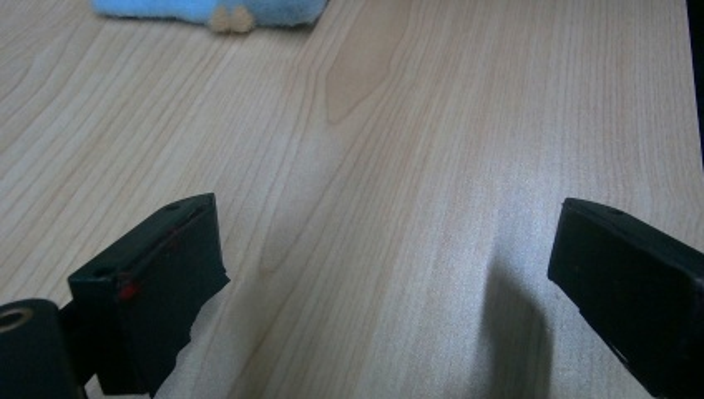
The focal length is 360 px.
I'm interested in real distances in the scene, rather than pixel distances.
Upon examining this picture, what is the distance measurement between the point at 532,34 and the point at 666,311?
13.0cm

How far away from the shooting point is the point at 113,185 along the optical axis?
0.394ft

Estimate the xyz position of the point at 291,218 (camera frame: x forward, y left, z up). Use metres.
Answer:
(0.113, 0.018, -0.006)

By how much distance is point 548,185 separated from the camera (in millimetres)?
117

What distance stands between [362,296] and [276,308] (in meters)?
0.02

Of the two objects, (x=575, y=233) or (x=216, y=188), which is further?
(x=216, y=188)

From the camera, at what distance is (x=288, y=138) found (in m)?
0.13

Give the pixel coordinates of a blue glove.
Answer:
(206, 9)

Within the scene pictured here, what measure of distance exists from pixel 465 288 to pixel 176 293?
0.07 metres

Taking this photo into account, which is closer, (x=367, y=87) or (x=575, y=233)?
(x=575, y=233)

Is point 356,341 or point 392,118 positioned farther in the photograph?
point 392,118

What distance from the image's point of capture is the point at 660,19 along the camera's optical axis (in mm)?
155

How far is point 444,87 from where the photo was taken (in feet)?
0.45

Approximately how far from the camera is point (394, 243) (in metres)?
0.11

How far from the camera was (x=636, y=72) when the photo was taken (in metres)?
0.14

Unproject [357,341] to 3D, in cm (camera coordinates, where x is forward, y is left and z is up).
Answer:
(9.6, -0.2, -3.8)

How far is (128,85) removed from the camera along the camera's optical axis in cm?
14.1

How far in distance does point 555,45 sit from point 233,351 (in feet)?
0.54
